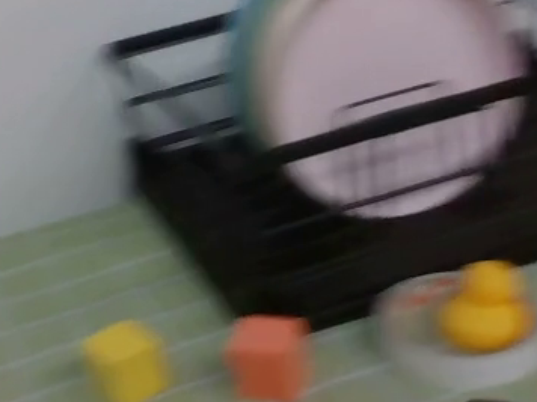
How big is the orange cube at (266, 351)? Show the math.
Physical size ≈ 5.0 cm
Opposite edges: (265, 399), (267, 316)
Apparent size = sqrt((267 - 265)^2 + (399 - 316)^2) = 83 px
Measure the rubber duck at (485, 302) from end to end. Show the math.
Physical size ≈ 5.4 cm
Opposite edges: (485, 261), (485, 351)
Apparent size = 351 - 261 = 90 px
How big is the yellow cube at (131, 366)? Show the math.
Physical size ≈ 5.1 cm
Opposite edges: (111, 325), (147, 398)
Apparent size = sqrt((147 - 111)^2 + (398 - 325)^2) = 81 px
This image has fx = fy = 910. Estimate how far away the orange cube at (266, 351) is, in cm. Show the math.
Distance = focal length * physical size / apparent size = 910 * 5.0 / 83 = 54.8 cm
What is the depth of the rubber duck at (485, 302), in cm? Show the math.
Distance = focal length * physical size / apparent size = 910 * 5.4 / 90 = 54.6 cm
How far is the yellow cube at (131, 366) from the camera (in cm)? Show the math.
Distance = focal length * physical size / apparent size = 910 * 5.1 / 81 = 57.3 cm
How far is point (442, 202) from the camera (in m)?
0.67
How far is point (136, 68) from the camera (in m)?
0.79
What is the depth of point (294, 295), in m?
0.59
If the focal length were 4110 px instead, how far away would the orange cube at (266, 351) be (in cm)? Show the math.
Distance = focal length * physical size / apparent size = 4110 * 5.0 / 83 = 247.6 cm
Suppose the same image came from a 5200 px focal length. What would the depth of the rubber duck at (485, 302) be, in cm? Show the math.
Distance = focal length * physical size / apparent size = 5200 * 5.4 / 90 = 312.0 cm
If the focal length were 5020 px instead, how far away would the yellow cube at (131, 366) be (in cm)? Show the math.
Distance = focal length * physical size / apparent size = 5020 * 5.1 / 81 = 316.1 cm
